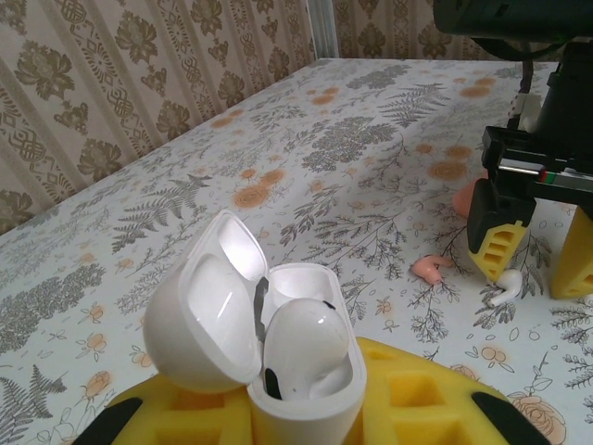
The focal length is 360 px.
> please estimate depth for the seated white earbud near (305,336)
It's roughly 6.0 centimeters from the lens.
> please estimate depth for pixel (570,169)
It's roughly 19.1 centimeters from the lens.
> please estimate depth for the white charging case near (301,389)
It's roughly 6.2 centimeters from the lens.
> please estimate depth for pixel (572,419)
It's roughly 18.9 centimeters from the lens.
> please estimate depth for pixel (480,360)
It's roughly 22.3 centimeters from the lens.
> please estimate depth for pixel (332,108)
It's roughly 58.7 centimeters from the lens.
